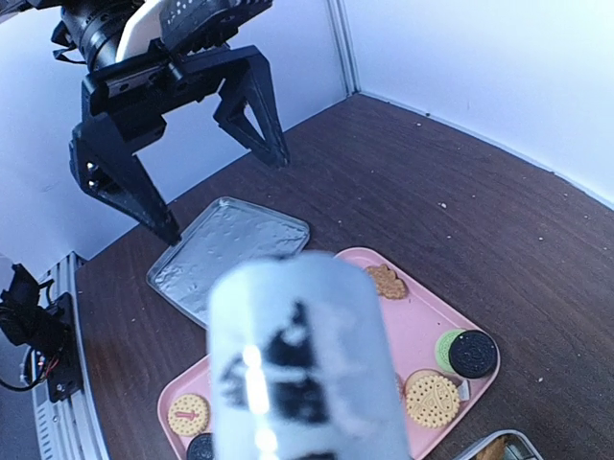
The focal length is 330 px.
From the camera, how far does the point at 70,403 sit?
0.311 meters

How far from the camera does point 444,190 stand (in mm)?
429

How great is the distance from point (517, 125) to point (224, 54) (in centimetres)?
47.2

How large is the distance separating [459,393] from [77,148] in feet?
1.079

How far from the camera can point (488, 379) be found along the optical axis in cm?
24.2

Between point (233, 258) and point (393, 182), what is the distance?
0.822 ft

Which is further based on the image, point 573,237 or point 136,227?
point 136,227

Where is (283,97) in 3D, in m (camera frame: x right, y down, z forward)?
(-0.060, -0.277, 0.656)

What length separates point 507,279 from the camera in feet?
1.033

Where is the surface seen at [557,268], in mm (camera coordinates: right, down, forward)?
(287, 48, 303)

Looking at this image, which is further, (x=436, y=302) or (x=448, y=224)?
(x=448, y=224)

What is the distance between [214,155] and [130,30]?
501 mm

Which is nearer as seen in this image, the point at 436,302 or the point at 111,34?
the point at 111,34

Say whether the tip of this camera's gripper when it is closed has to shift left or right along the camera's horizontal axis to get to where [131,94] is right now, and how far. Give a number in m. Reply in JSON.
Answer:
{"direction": "left", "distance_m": 0.102}

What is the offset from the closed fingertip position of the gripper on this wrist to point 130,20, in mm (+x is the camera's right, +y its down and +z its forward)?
(-92, -158, 30)

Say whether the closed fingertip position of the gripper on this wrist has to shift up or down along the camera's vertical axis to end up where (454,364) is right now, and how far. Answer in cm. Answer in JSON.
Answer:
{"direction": "down", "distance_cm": 6.7}

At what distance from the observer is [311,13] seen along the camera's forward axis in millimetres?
583

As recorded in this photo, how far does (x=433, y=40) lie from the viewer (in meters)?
0.477

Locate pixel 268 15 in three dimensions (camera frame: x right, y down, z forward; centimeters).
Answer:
(-8.5, -41.0, 53.7)

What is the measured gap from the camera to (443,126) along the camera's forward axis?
1.755ft

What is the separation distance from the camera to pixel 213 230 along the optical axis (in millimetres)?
474

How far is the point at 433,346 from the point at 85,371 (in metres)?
0.442

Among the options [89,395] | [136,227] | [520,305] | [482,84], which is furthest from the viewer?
[136,227]

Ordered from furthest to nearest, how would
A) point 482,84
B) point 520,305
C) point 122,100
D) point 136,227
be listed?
point 136,227 → point 482,84 → point 520,305 → point 122,100

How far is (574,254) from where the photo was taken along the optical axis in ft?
1.008

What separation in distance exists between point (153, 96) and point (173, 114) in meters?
0.405

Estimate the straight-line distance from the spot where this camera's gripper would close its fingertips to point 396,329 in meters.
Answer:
0.238
